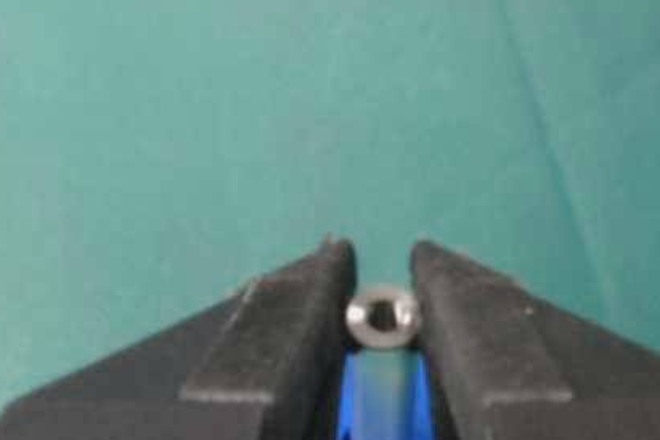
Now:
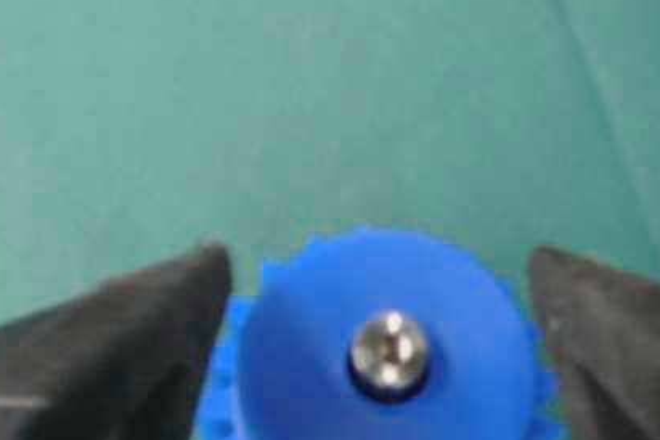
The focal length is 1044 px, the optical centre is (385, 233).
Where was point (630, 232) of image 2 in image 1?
hidden
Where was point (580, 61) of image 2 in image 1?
[556, 180]
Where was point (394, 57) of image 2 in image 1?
[392, 168]
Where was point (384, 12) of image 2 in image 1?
[385, 127]
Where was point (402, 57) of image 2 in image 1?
[399, 168]
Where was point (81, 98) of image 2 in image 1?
[114, 191]
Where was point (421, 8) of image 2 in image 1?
[418, 126]
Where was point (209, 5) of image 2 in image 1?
[231, 114]
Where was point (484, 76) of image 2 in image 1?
[470, 189]
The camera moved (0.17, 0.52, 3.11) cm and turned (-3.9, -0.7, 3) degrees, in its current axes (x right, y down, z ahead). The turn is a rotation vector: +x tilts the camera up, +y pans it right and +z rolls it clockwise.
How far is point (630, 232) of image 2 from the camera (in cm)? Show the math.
Same point in image 1: hidden, so can't triangulate
Depth by eye ≈ 23.4 cm
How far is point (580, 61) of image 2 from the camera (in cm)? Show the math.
Same point in image 1: (556, 180)
Lens distortion: small
With the camera's turn undone = (556, 180) rotated by (3.9, 0.7, -3) degrees = (565, 99)
Parallax in y = 99 - 61 = 38 px
Pixels from centre = 99 - 233 = -134 px
Depth = (focal length * move down - pixels from centre * move ahead) / parallax = (1044 * 0.52 - (-134) * 3.11) / 38 = (542.88 - (-416.74)) / 38 = 959.62 / 38 = 25.3 cm
